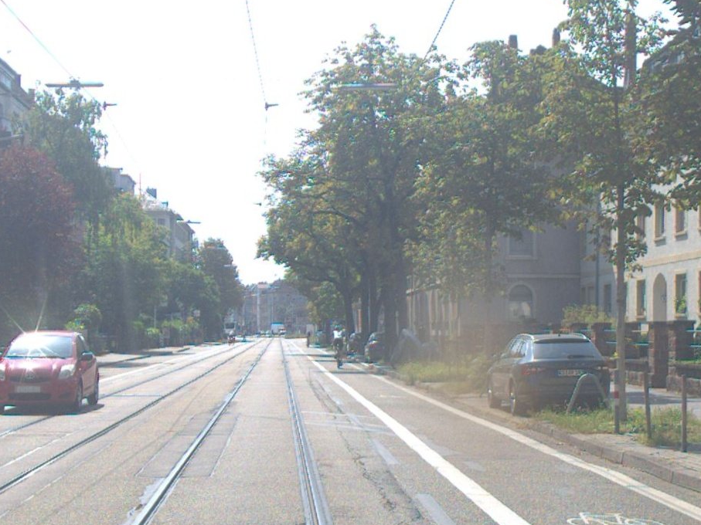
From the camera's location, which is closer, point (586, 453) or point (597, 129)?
point (586, 453)

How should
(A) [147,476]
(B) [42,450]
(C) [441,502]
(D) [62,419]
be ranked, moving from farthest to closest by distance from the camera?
(D) [62,419] > (B) [42,450] > (A) [147,476] > (C) [441,502]

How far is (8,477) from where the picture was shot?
1304 cm

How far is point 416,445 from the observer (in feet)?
55.5

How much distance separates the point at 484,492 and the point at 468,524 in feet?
6.80

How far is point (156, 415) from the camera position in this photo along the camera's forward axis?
2318 cm

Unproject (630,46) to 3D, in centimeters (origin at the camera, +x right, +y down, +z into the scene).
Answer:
(429, -315, 1936)

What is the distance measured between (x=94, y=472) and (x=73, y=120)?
180 feet

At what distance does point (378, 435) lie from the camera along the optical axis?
18772 mm

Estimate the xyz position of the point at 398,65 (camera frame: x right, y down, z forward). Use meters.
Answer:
(2.06, -8.03, 53.89)

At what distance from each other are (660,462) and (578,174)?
7.71m

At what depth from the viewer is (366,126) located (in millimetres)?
53694

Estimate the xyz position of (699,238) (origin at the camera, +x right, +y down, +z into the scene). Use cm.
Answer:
(1272, -81, 4581)

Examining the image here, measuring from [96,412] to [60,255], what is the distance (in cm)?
2453

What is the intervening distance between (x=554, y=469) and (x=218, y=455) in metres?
4.18

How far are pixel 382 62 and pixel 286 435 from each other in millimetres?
36453

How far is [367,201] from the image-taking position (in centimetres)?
5345

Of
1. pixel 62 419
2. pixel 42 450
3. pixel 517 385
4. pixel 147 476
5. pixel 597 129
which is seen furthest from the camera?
pixel 517 385

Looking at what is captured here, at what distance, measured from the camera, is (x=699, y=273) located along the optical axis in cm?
4574

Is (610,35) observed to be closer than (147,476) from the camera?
No

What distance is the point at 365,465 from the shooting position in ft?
47.0

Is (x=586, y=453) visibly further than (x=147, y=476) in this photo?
Yes

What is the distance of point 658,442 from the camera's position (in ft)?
53.5
